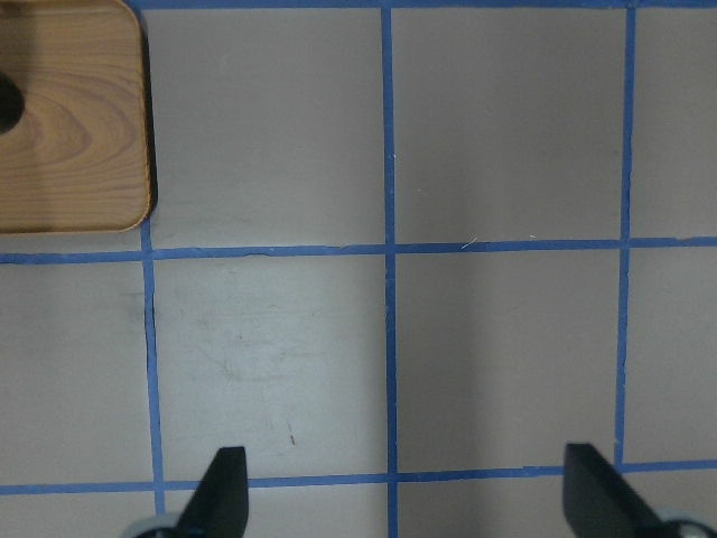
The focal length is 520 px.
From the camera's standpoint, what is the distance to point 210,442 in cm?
52.9

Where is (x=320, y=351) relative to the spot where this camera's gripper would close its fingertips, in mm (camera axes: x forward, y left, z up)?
(366, 55, -26)

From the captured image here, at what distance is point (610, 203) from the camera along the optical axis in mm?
525

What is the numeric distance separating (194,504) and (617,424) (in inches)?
21.18

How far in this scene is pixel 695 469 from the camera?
55.1 centimetres

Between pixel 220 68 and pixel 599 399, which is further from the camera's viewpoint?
pixel 599 399

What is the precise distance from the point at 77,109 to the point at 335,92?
0.248 metres

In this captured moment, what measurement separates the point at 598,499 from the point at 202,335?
0.453m

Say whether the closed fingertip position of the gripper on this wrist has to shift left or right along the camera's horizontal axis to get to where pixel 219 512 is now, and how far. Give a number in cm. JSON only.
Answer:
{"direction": "left", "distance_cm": 4.5}

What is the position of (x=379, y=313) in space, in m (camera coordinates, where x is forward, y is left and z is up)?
(0.525, -0.016, -0.046)

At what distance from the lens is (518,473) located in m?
0.544

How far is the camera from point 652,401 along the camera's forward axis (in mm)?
543

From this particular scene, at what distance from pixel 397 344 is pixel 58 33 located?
44.4cm

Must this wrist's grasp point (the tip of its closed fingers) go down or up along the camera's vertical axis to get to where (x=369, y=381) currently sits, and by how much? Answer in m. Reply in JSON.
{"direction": "down", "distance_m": 0.058}

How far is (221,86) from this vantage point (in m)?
0.502

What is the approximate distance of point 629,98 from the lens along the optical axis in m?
0.518

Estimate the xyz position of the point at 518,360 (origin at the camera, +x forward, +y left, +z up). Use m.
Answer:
(0.535, -0.159, -0.095)

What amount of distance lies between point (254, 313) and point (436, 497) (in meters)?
0.270

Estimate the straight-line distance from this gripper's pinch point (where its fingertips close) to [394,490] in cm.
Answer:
41.8

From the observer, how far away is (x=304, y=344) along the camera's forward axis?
0.525 meters

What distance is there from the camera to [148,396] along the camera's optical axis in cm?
52.3

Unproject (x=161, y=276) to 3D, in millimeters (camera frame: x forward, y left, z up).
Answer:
(514, 200, -8)

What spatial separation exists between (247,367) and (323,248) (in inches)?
5.63
